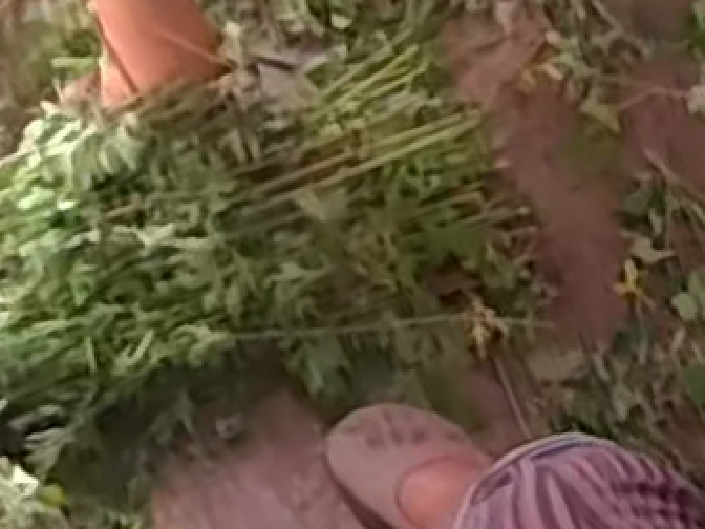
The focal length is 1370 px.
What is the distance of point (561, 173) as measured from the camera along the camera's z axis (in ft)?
3.59

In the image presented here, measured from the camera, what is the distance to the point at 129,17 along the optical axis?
38.43 inches

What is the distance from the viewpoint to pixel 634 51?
44.37 inches

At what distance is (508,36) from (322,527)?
440 mm

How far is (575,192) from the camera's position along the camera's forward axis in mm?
1086

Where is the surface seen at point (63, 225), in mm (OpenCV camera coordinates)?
(-201, -28, 1004)

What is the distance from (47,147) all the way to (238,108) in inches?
5.64

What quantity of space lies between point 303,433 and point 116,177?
22.9 cm

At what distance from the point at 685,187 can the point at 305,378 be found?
0.34 meters

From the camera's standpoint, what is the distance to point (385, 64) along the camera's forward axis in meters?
1.11

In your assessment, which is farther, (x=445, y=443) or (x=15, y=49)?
(x=15, y=49)

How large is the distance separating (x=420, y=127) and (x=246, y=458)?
276mm

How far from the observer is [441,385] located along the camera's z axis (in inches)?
40.27

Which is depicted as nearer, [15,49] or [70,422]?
[70,422]

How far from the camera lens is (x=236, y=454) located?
1.02 m

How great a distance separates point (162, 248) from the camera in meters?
1.00

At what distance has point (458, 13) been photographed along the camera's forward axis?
1169mm

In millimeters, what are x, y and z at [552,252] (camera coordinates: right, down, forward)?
(157, -9, 1056)

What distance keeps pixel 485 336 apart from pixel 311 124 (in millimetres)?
214

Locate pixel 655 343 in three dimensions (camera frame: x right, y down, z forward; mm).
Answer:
(228, 60, 1011)
